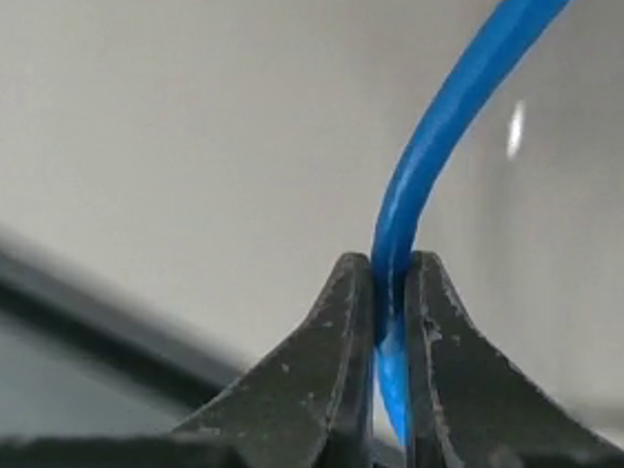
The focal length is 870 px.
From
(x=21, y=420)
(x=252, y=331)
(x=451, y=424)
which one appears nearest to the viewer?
(x=451, y=424)

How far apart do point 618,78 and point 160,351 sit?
16.5 cm

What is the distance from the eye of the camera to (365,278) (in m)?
0.129

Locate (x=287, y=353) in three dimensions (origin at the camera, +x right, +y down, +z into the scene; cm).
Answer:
(-0.3, 1.3, 10.1)

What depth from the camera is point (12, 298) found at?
0.276 m

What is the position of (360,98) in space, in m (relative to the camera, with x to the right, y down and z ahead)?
(0.010, -0.027, 0.173)

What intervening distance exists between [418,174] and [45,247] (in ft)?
0.486

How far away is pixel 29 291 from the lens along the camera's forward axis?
10.57 inches

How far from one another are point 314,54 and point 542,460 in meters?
0.143

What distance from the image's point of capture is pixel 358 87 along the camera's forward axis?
0.171 meters

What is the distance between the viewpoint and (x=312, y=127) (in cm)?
18.3

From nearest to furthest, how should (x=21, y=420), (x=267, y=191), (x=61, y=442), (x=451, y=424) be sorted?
(x=61, y=442)
(x=451, y=424)
(x=267, y=191)
(x=21, y=420)

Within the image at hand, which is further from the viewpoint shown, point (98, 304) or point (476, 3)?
point (98, 304)

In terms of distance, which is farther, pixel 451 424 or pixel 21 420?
pixel 21 420

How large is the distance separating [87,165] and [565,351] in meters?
0.123

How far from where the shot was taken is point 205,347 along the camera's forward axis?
254mm

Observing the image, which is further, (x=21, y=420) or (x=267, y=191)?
(x=21, y=420)

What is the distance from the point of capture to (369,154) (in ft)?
0.596

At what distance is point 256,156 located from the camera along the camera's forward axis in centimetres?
19.4

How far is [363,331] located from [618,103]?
7.5 cm

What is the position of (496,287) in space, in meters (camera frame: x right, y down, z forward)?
(0.042, 0.012, 0.195)

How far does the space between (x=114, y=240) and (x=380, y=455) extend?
154 millimetres

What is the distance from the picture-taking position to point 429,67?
161 mm
